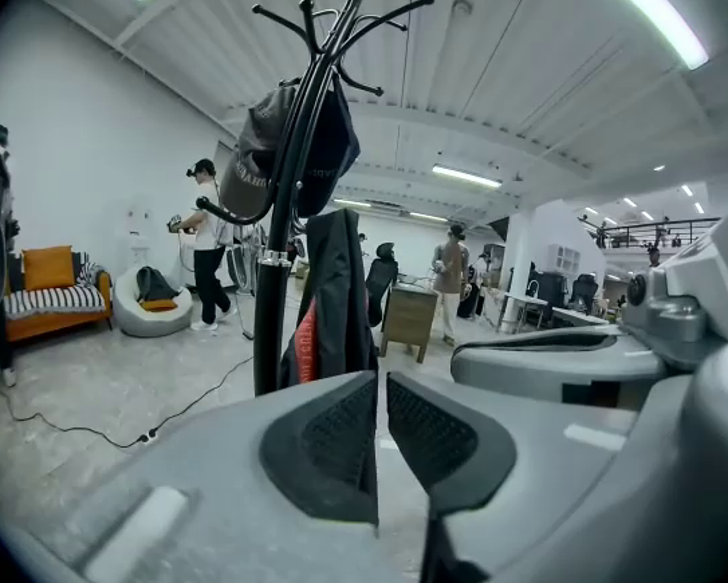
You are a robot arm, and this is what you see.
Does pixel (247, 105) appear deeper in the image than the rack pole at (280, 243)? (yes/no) Yes.
